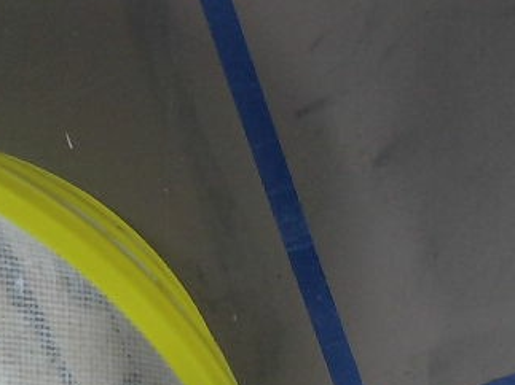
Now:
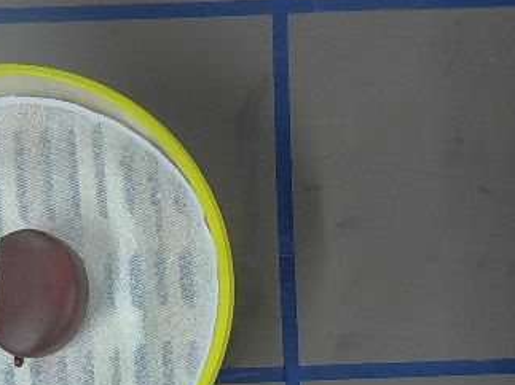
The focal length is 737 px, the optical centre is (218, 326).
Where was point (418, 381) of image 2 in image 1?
out of view
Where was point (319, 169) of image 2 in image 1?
[310, 68]
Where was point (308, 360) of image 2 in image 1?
out of view
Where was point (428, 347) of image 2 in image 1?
out of view
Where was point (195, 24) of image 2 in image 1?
out of view
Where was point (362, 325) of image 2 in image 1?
[464, 322]
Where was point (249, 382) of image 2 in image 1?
out of view
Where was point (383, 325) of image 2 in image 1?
[499, 310]
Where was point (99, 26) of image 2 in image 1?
out of view
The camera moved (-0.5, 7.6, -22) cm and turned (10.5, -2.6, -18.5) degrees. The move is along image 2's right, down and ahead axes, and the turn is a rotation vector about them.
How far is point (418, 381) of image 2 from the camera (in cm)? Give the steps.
Same point in image 1: out of view, so can't triangulate
Depth by eye ≈ 47.5 cm
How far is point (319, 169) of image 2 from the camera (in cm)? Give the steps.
Same point in image 1: (310, 68)
Lens distortion: small
Without the rotation = (310, 68) rotated by (-10.5, 2.6, 18.5) degrees = (393, 254)
Shift in y = 254 - 169 = 85 px
Pixels from centre = 254 - 326 = -72 px
Depth = (focal length × move down - pixels from centre × move ahead) / shift = (737 × 7.6 - (-72) × (-22)) / 85 = (5601.2 - 1584) / 85 = 4017.2 / 85 = 47.3 cm
